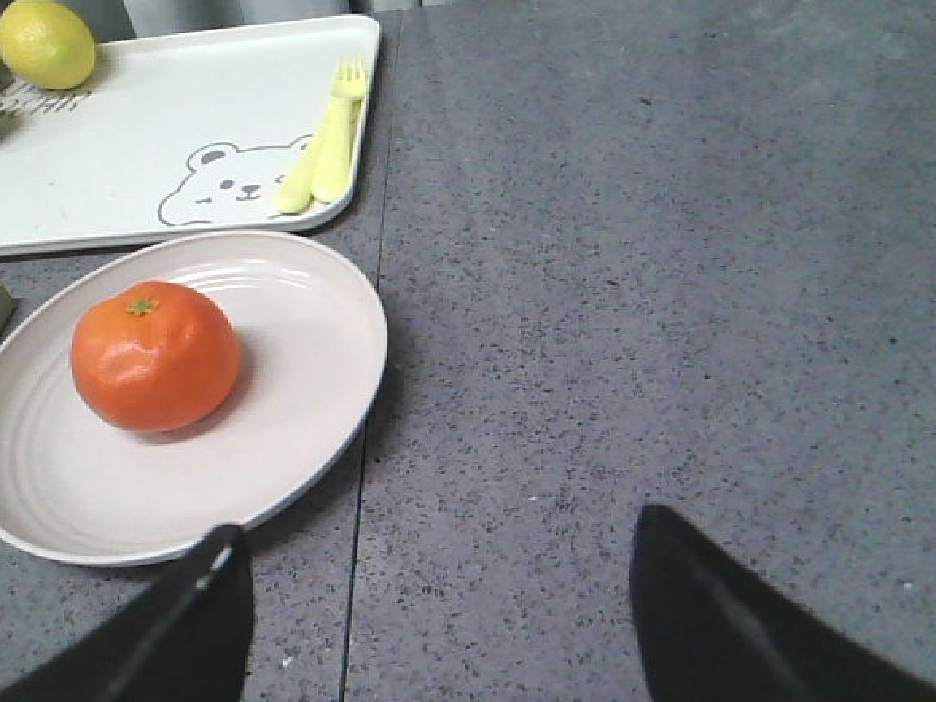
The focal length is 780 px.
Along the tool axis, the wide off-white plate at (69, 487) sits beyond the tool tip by 21.4 centimeters.
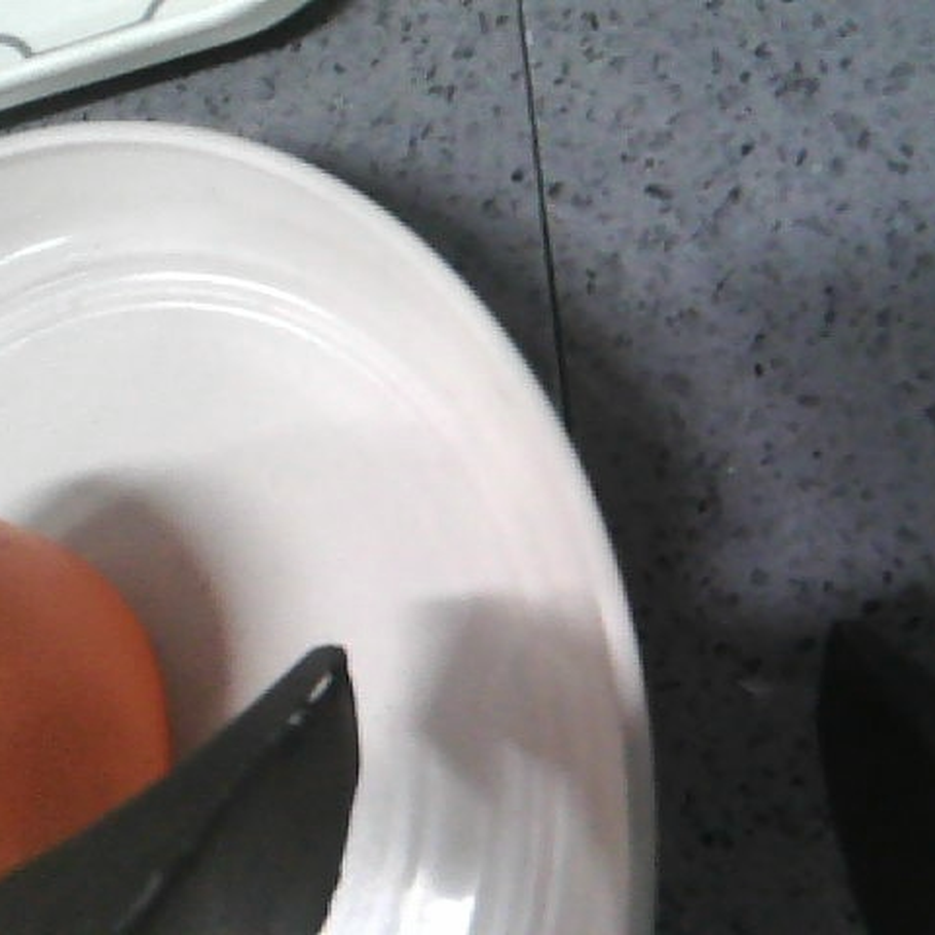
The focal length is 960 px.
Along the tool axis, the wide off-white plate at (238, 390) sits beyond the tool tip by 5.5 centimeters.
